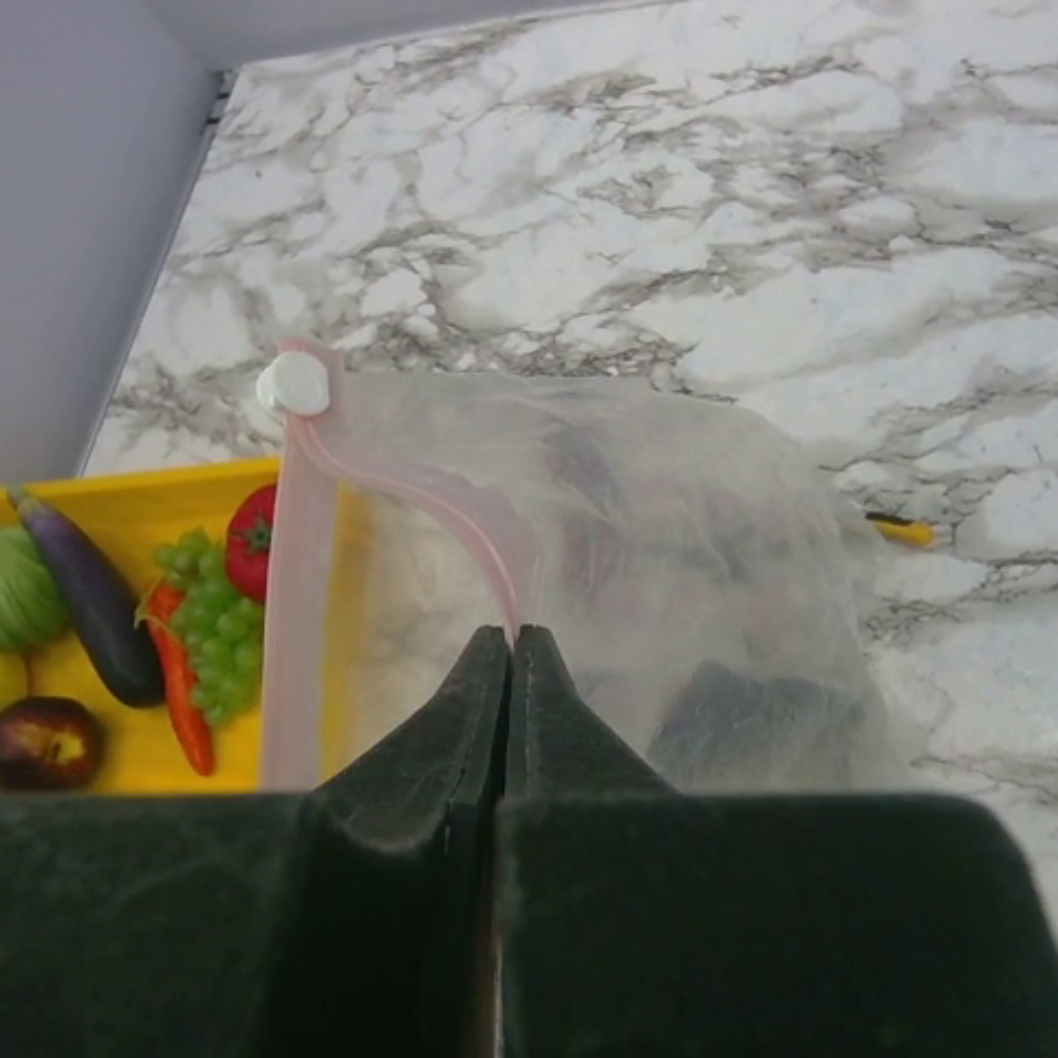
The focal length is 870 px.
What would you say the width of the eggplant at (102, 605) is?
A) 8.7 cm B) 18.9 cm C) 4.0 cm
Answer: C
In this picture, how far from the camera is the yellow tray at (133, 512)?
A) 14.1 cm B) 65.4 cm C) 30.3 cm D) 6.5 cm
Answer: B
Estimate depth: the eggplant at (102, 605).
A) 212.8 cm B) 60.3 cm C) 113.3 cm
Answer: B
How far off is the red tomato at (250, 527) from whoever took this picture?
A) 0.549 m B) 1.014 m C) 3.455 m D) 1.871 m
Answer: A
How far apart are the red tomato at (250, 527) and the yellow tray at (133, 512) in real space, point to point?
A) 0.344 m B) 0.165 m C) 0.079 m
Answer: B
